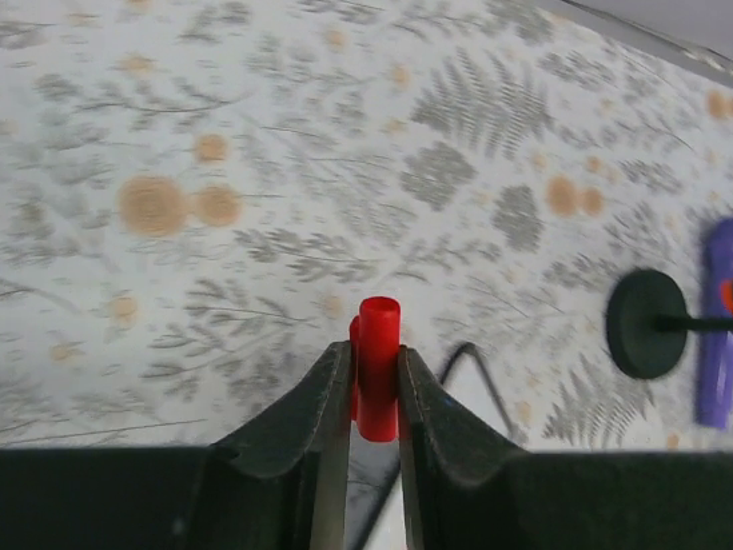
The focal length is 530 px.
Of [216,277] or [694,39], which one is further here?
[694,39]

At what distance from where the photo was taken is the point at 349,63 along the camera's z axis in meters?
0.406

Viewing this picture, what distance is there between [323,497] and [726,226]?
2.096 ft

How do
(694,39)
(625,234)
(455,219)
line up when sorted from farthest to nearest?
(694,39), (625,234), (455,219)

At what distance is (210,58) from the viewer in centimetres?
36.1

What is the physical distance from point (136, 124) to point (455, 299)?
265 millimetres

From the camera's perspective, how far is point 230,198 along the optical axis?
359mm

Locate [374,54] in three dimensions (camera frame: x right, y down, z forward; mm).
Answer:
(7, -174, 417)

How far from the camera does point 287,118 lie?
0.381 metres

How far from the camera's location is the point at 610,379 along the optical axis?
0.502m

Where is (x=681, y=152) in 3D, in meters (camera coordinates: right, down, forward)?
(0.353, -0.137, 0.578)

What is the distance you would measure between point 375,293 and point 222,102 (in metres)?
0.173

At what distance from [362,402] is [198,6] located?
328 mm

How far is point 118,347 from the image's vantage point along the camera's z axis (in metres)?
0.321

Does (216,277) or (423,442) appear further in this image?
(216,277)

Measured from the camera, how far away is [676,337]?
52.7cm

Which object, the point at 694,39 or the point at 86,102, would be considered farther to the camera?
the point at 694,39

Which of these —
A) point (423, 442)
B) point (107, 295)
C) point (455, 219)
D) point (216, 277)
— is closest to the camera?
point (423, 442)

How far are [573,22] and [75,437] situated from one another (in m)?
0.554

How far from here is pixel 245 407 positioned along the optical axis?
35.0 centimetres

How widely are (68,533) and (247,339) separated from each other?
0.332 metres

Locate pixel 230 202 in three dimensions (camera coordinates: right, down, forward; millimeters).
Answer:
(-92, -49, 358)

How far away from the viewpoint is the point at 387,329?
0.137 m
